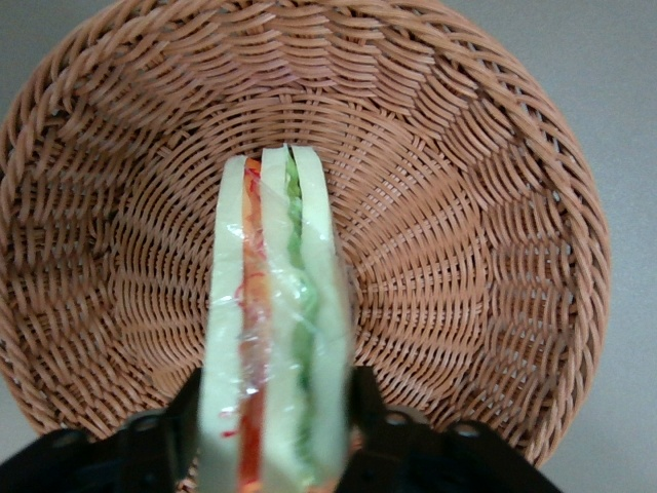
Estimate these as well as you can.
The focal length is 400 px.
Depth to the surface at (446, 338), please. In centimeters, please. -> 22.2 centimeters
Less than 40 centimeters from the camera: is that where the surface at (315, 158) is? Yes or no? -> yes
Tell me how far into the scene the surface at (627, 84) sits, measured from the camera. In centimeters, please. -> 19.3 centimeters
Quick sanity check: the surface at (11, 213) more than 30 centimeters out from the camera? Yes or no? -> no
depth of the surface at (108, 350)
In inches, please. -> 9.2 inches
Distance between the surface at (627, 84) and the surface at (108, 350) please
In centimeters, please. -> 31.2 centimeters
